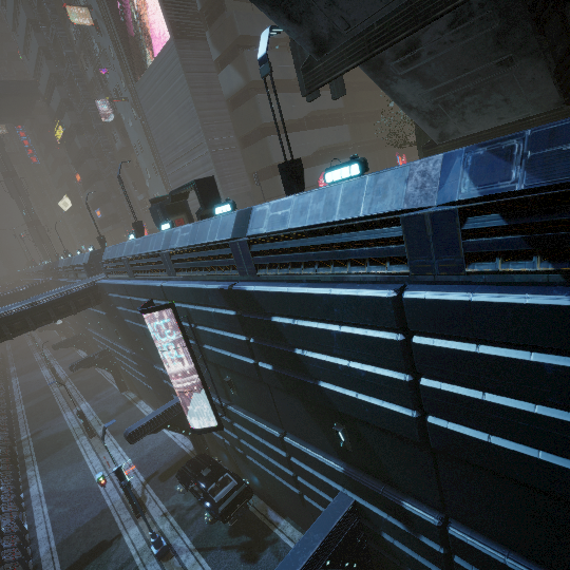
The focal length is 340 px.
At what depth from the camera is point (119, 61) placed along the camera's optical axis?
36136 millimetres

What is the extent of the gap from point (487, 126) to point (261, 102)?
723 inches

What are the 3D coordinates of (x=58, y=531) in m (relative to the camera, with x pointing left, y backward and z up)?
(12.86, -18.89, -14.01)

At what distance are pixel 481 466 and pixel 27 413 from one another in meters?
44.1

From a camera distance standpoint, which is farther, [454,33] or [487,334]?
[454,33]

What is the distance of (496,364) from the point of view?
17.9 ft

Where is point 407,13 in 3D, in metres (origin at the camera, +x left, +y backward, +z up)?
(-2.72, -7.61, 6.00)

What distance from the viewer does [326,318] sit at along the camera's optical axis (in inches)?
316

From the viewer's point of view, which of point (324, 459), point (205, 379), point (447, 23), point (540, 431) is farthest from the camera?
point (205, 379)

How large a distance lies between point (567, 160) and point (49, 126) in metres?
82.2

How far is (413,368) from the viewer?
22.9 ft

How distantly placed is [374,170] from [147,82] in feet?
76.7

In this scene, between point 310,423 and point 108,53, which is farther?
point 108,53

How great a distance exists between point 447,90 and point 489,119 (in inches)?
92.8

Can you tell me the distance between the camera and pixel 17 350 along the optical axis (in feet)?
215

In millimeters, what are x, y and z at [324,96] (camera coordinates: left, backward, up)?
(-3549, -30760, 16875)

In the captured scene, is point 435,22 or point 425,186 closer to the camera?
point 425,186

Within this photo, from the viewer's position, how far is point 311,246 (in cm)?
845

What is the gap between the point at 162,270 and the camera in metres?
16.4

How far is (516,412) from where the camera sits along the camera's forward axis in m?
5.49

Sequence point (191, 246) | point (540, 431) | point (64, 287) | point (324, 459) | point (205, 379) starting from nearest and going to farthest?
point (540, 431) < point (324, 459) < point (191, 246) < point (205, 379) < point (64, 287)

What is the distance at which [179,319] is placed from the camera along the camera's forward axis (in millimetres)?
14462

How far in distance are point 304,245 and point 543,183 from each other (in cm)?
480
